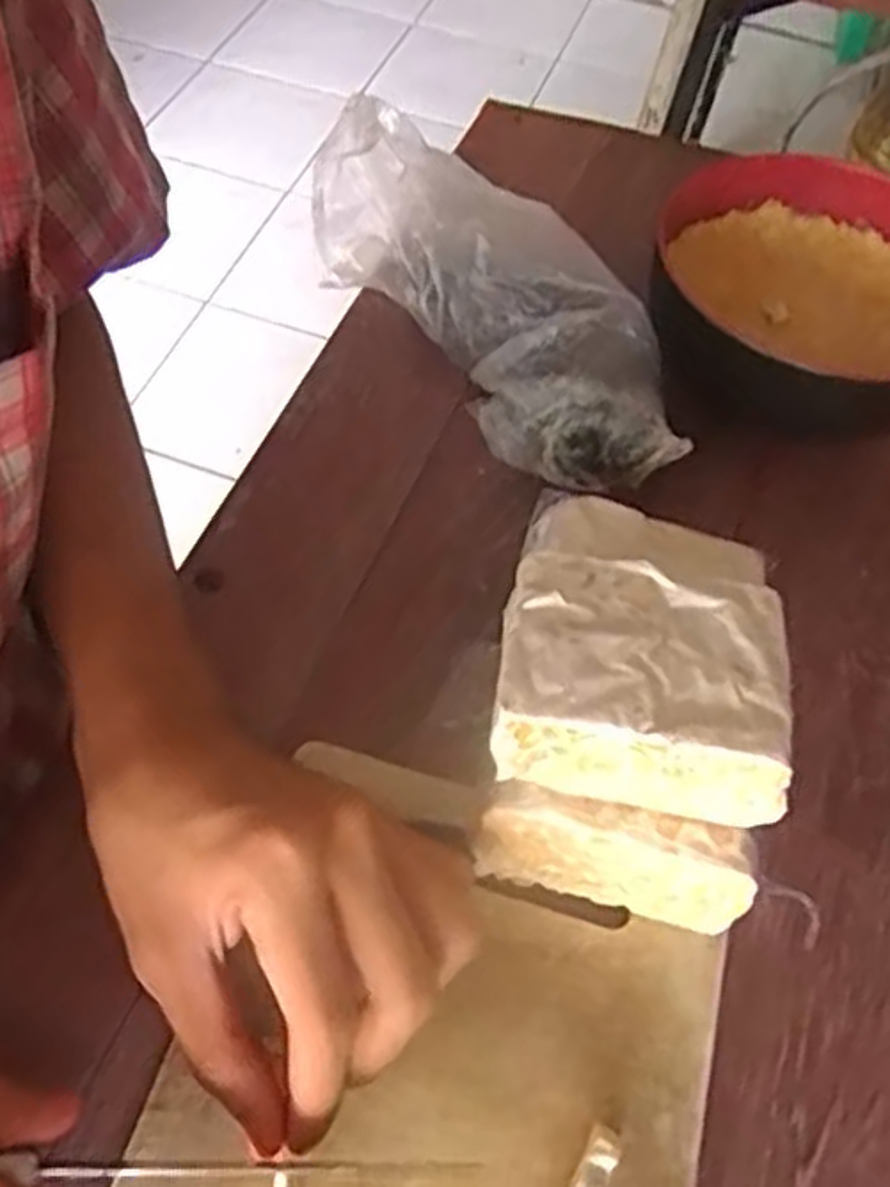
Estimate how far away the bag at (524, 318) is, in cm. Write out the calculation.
Edge pixels: (343, 107), (673, 462)
Physical span ≈ 20.7 cm
Apparent span = sqrt((673 - 343)^2 + (462 - 107)^2) = 485 px
Focal length ≈ 1020 px
Depth = focal length * physical span / apparent span = 1020 * 20.7 / 485 = 43.5 cm
